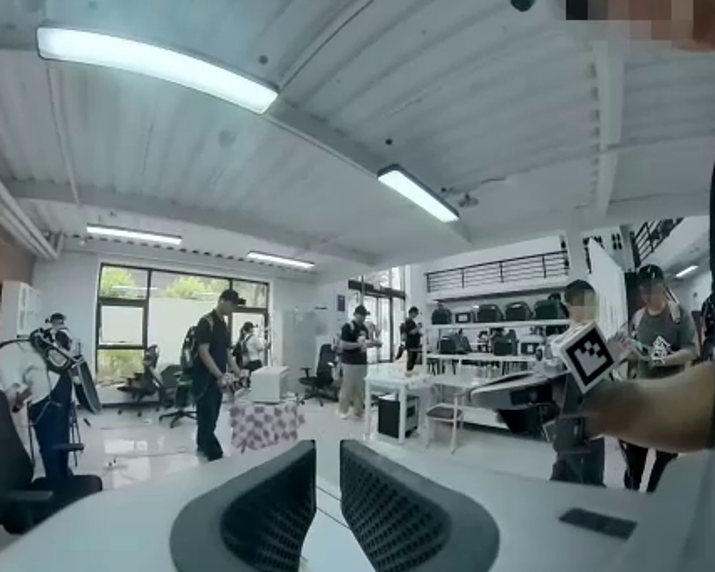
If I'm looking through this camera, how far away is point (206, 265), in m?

4.762 m

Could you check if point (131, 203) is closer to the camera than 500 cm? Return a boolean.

true

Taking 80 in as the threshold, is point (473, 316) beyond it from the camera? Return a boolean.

true

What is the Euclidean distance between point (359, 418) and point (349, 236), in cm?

306.2 cm

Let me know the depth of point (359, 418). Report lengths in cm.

379.1 cm

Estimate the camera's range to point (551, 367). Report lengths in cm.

28.1 cm

